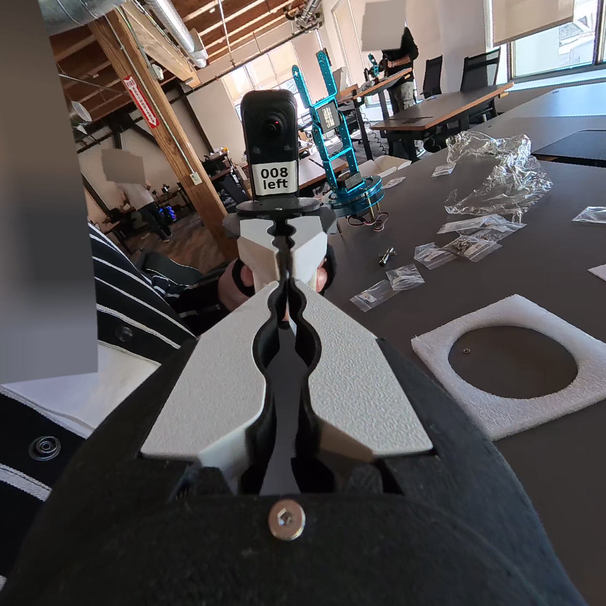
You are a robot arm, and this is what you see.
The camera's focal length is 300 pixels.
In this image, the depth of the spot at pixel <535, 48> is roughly 3893 mm.
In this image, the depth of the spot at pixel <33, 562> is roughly 46 mm.
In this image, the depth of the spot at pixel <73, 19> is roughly 2198 mm.
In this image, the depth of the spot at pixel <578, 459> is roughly 201 mm.
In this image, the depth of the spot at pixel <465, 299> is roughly 354 mm.
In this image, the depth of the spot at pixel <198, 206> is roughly 3650 mm.
